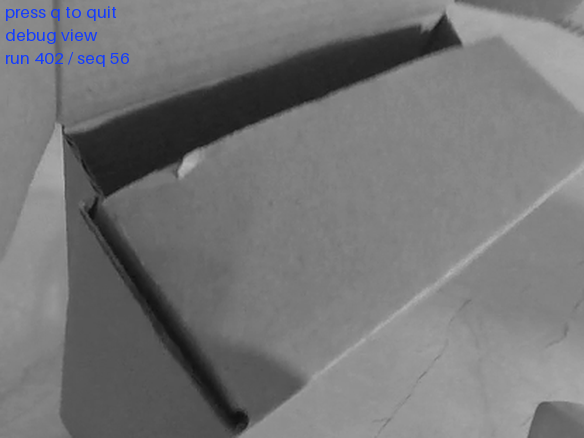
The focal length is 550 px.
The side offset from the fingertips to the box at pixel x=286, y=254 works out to 0.006 metres right.
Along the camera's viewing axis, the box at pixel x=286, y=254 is 0.106 metres out.
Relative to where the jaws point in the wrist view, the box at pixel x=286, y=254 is 0.021 metres up.
